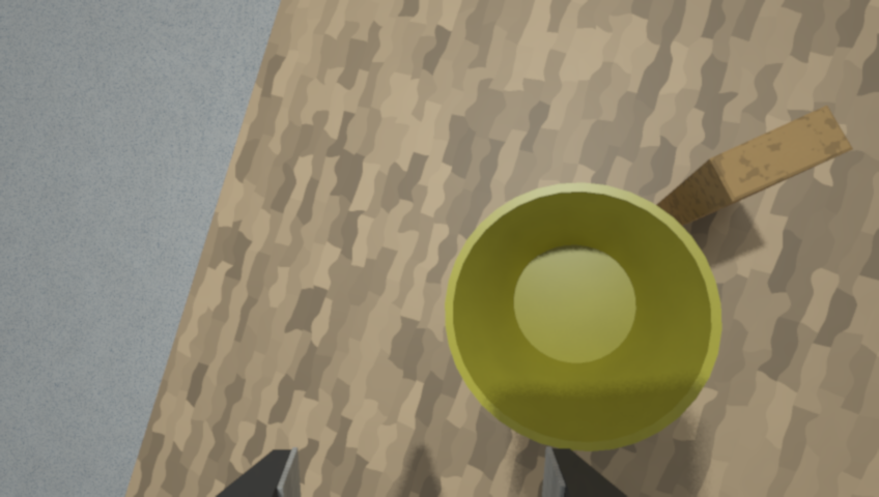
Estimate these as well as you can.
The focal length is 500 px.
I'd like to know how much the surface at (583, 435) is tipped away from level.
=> 80°
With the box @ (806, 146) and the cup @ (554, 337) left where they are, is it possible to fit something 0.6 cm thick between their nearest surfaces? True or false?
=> true
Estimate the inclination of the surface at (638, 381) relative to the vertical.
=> 10°
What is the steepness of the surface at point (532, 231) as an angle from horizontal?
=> 80°
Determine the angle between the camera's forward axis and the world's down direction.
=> 15°
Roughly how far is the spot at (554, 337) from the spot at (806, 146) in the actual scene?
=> 13.7 cm
